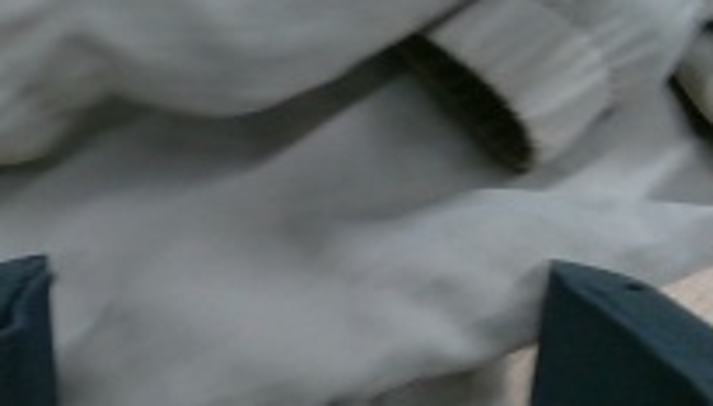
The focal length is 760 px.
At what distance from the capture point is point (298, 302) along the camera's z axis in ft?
0.328

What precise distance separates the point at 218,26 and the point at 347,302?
0.135ft

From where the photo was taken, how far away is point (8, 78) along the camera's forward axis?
0.106m

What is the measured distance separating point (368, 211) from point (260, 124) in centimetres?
2.3

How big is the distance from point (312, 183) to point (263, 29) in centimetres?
2.4

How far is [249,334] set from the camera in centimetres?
9.6

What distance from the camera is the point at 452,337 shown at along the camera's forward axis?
0.097 meters

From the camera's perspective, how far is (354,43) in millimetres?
114

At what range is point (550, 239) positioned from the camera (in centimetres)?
10.6

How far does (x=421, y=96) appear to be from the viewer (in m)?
0.127

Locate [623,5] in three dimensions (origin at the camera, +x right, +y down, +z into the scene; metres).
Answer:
(0.035, -0.026, 0.111)

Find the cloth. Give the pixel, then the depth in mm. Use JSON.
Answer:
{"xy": [179, 26], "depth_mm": 103}

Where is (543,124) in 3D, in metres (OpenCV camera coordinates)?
(0.024, -0.010, 0.109)

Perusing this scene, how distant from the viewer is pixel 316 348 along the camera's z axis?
9.5 cm

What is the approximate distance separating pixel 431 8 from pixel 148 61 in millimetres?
39
